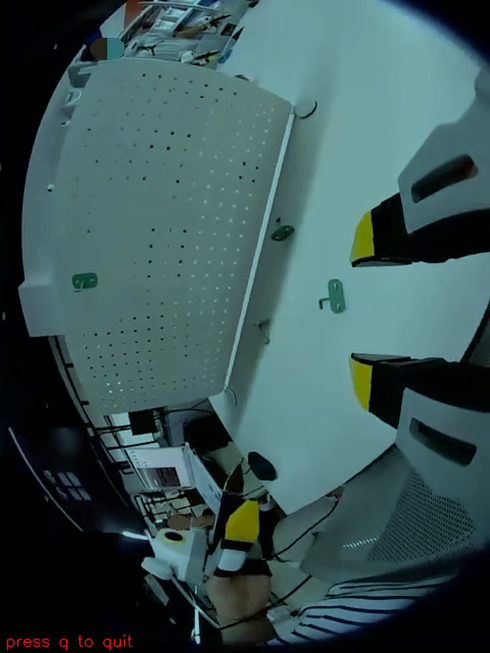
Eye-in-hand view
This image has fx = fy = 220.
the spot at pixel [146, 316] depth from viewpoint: 35.2 centimeters.
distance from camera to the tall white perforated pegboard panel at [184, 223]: 30.8 centimeters.
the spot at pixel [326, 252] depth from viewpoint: 28.1 centimeters.
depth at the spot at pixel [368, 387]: 8.0 centimeters.
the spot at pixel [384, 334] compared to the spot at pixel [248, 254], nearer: The spot at pixel [384, 334].
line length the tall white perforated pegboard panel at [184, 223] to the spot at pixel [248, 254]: 13.9 centimeters.
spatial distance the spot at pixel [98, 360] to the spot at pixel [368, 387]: 43.1 centimeters.
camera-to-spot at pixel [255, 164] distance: 30.9 centimeters.
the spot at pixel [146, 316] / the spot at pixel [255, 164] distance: 32.8 centimeters.
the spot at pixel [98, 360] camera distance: 33.3 centimeters.
